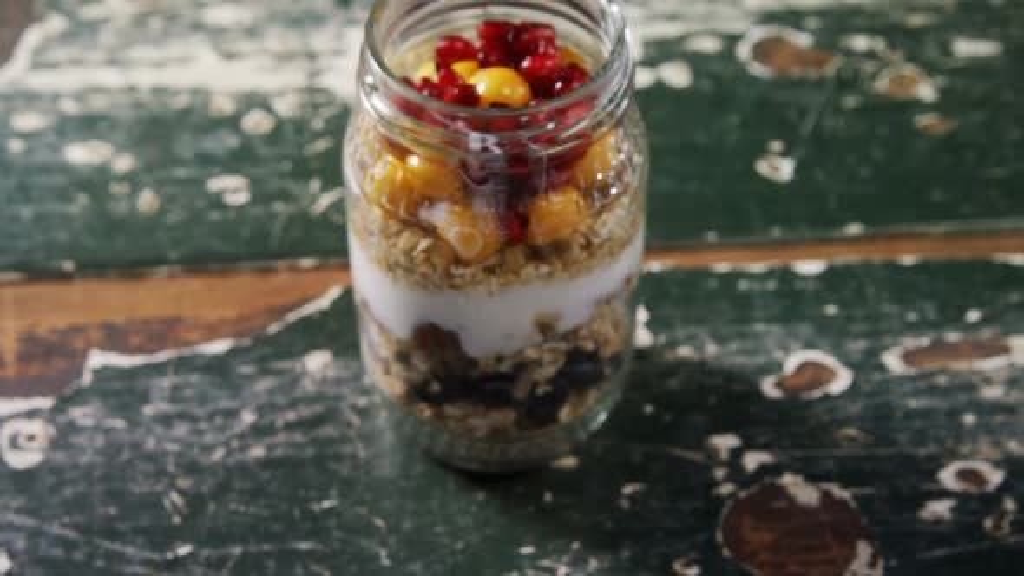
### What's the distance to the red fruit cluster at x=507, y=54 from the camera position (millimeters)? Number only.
503

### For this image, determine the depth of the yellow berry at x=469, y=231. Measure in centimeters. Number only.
47.8

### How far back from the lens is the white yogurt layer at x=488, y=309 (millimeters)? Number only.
491

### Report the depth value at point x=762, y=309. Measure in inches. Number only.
22.8

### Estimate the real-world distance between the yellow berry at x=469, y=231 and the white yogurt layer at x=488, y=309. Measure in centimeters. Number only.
2.4

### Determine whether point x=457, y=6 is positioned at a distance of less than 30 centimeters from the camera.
No

